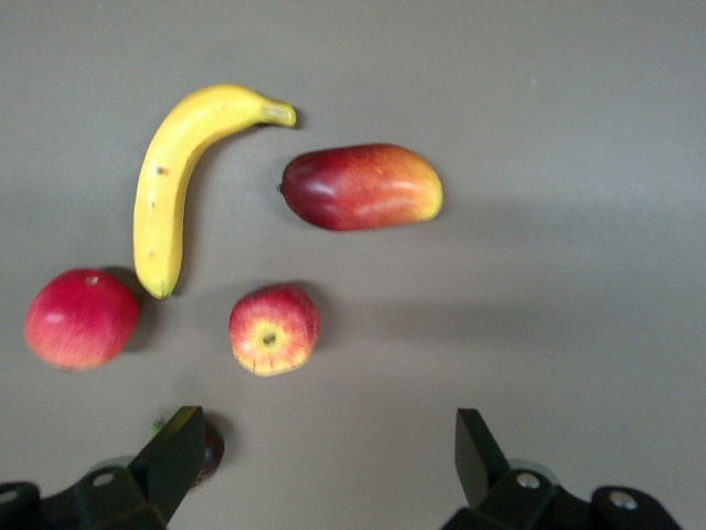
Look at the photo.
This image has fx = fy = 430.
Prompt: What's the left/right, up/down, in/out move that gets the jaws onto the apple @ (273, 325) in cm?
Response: left by 5.2, up by 0.7, forward by 15.5

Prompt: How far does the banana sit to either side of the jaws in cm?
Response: left by 9.7

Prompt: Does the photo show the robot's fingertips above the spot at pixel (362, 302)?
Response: no

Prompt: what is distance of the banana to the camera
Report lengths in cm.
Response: 32.4

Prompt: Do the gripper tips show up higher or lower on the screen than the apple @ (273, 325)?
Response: lower

